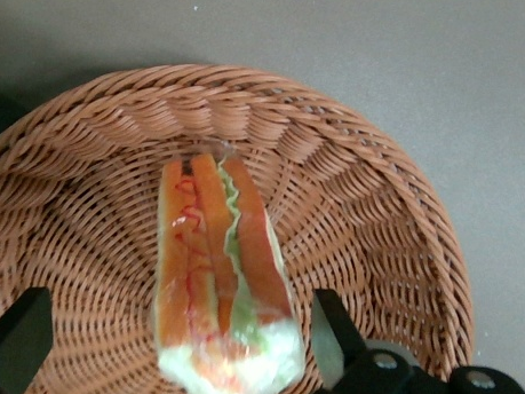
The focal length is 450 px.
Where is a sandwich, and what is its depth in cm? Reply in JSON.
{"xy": [217, 286], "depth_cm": 15.8}
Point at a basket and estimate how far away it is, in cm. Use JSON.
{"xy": [364, 206], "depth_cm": 25.0}
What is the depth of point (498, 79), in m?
0.275
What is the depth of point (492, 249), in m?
0.290
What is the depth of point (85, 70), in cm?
26.3
